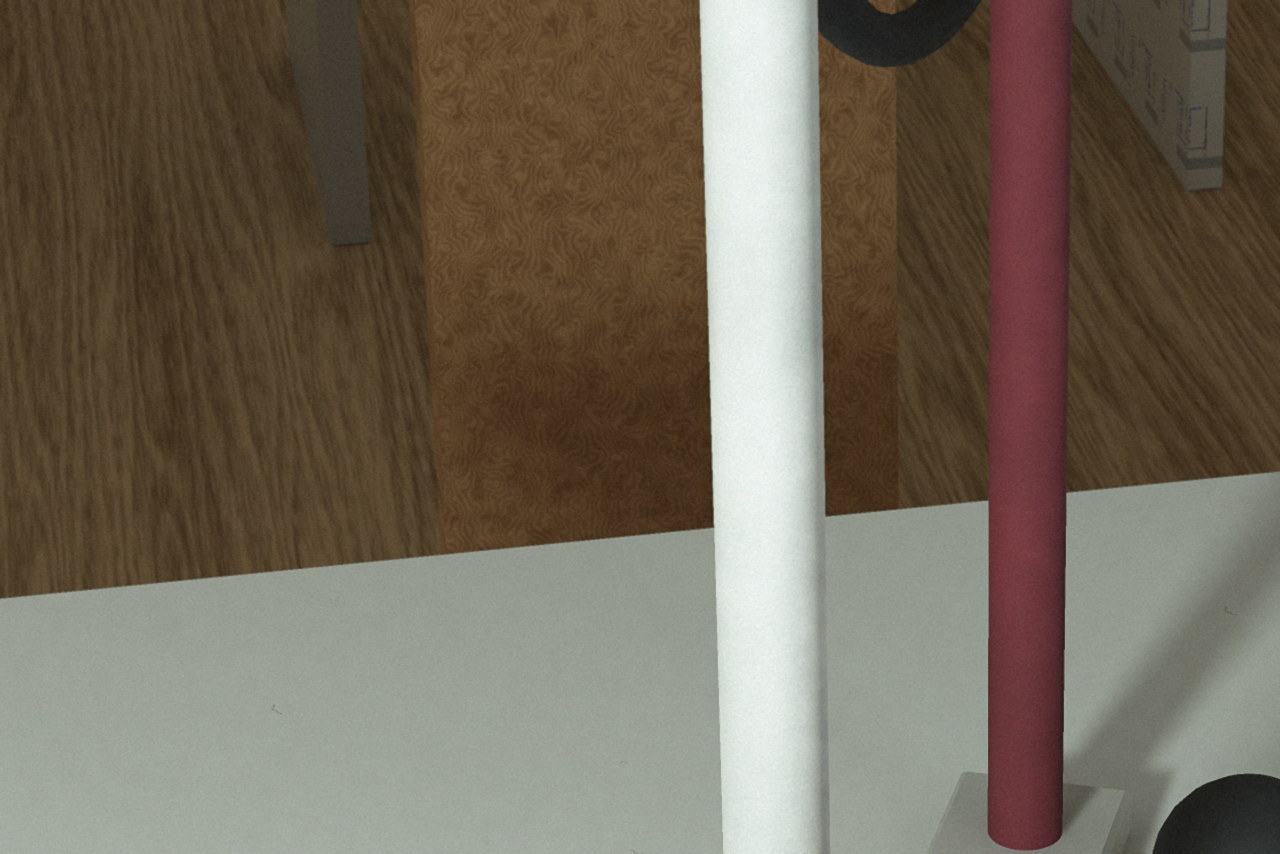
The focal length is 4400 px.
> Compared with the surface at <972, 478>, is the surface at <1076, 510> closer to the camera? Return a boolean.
True
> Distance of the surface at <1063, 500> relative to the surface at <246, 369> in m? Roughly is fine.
2.4
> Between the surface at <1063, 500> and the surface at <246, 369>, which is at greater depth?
surface at <246, 369>
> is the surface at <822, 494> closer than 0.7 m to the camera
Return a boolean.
False
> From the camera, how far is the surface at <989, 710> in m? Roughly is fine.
1.3
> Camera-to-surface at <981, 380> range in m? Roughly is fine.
3.6
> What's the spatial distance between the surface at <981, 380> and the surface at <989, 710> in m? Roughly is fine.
2.3
